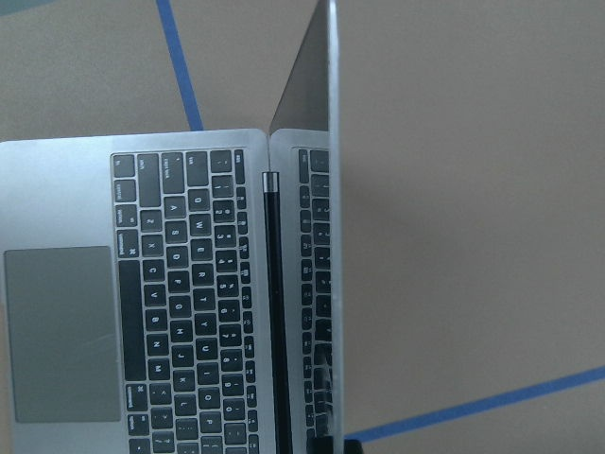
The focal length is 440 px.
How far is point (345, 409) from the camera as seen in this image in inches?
13.98

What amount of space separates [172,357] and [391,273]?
0.179 m

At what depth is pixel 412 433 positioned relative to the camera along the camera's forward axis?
0.355 meters

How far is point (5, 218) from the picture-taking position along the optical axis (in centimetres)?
32.2

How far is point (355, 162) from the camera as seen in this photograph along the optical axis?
0.351 meters

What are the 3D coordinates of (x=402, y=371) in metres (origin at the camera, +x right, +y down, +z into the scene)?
(0.080, 0.115, 0.354)

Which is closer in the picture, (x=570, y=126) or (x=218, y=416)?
(x=218, y=416)

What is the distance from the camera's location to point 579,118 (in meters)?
0.346

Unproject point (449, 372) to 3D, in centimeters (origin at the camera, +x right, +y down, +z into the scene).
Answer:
(11.8, 11.5, 35.3)

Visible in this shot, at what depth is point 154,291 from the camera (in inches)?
12.46

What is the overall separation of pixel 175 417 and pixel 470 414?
0.231 meters

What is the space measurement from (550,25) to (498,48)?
0.045 meters

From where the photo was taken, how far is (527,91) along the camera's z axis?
0.347 m

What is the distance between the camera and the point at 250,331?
32.9cm

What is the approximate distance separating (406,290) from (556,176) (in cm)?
15.0

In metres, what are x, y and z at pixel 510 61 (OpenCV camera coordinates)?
(0.165, -0.132, 0.347)

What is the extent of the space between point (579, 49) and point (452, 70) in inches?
4.02

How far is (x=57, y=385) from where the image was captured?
317mm

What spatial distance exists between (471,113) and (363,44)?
10.2cm

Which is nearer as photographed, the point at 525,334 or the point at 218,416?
the point at 218,416

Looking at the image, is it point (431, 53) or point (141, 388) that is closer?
point (141, 388)
